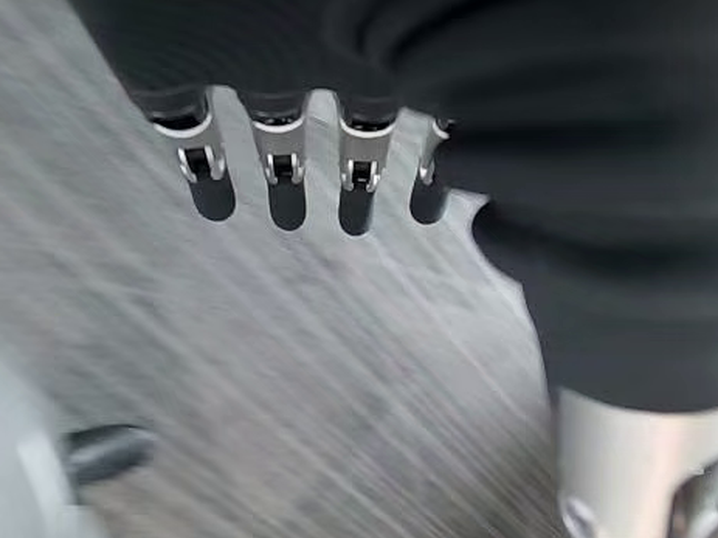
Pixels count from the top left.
Give me the depth of point (354, 224). Reply in plain English.
About 8 in from the camera.
How far is point (22, 45) from where the picture was taken? Reply in plain English.
Estimated at 18 in.
Where along the depth axis is point (586, 93), counting from the camera? Reply in plain English.
Approximately 2 in.
How far does the camera sit from point (219, 287)? Reply in plain English.
Its depth is about 21 in.
Seen from the camera, which is farther off, point (115, 210) or point (447, 236)? Reply in plain English.
Point (447, 236) is further away.
